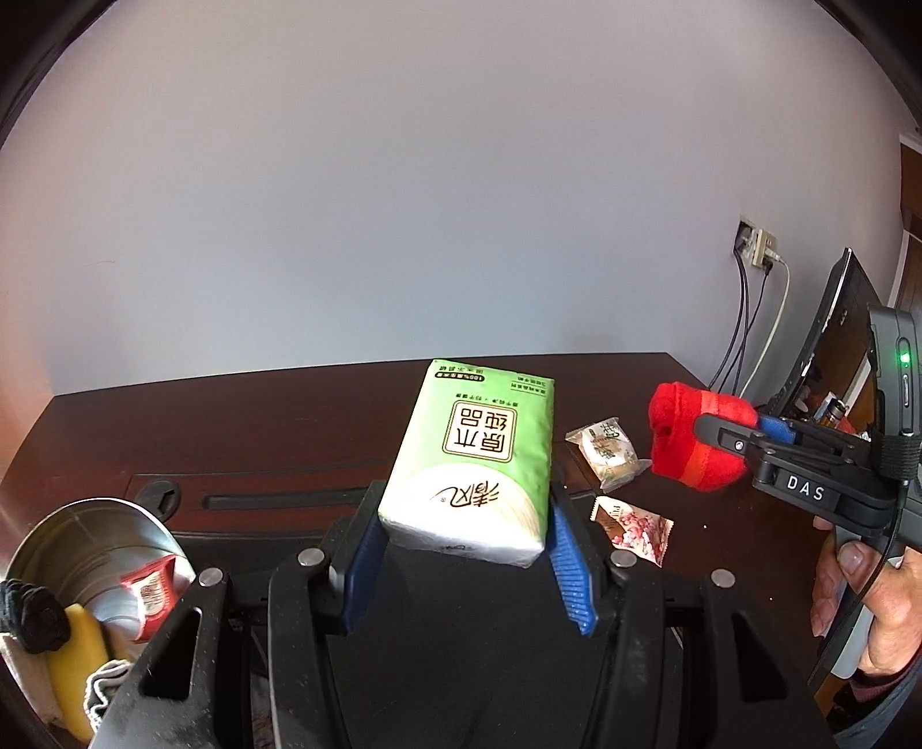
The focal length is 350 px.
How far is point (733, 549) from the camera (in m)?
0.254
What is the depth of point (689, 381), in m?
0.529
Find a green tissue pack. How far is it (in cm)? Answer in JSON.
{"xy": [468, 482], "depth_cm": 10.2}
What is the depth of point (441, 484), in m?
0.101
